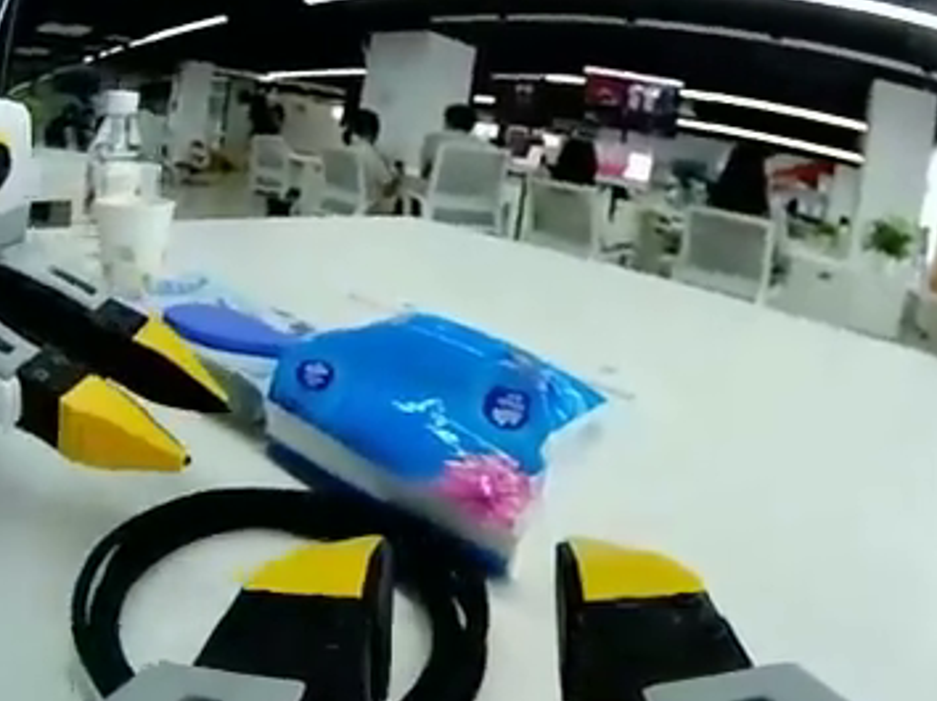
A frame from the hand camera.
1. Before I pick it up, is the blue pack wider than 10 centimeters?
no
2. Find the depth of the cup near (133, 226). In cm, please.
41.1 centimeters.
